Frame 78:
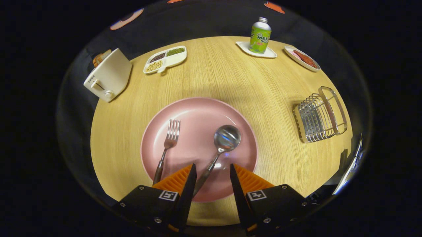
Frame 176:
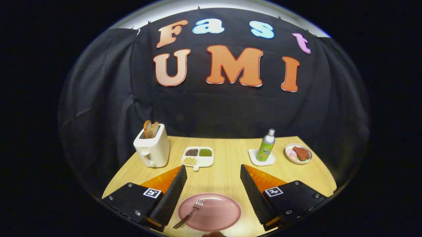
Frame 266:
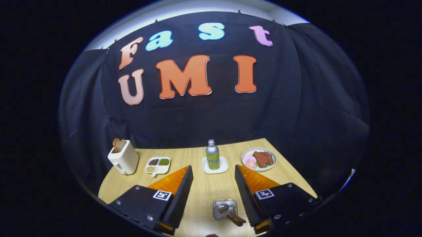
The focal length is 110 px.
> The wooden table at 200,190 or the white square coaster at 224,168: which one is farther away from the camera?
Probably the white square coaster.
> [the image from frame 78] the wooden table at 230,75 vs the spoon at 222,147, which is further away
My answer is the wooden table.
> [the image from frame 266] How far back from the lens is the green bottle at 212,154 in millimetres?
The camera is 465 millimetres from the green bottle at 212,154.
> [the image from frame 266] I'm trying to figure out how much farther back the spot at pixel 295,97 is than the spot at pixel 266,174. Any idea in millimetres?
That's about 230 millimetres.
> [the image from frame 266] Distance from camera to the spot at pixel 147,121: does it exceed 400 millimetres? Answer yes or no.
Yes
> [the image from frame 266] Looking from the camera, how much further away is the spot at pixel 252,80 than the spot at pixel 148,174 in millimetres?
Just about 174 millimetres.
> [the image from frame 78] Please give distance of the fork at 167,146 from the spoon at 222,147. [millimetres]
That's roughly 101 millimetres.
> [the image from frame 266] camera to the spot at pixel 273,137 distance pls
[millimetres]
Maybe 846 millimetres.
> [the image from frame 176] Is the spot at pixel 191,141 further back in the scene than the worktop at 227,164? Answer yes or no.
Yes
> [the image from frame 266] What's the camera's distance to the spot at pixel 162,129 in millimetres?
The spot at pixel 162,129 sits about 773 millimetres away.
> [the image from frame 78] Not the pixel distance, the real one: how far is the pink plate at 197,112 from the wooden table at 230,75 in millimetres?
About 143 millimetres, straight-line.
